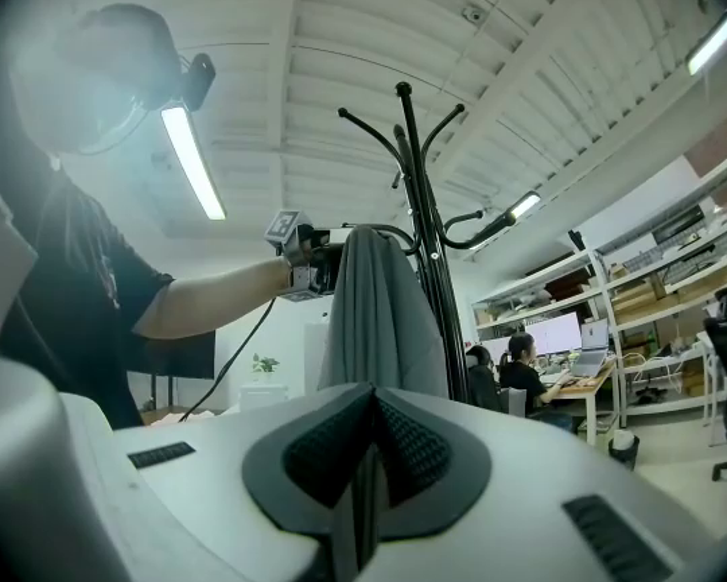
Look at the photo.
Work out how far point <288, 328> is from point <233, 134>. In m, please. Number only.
1.99

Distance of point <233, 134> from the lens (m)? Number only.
1.27

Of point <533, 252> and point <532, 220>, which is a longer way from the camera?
point <533, 252>

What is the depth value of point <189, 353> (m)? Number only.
1.55

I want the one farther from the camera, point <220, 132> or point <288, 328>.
point <288, 328>

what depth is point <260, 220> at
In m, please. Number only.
2.34

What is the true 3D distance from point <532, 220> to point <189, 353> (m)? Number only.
4.52

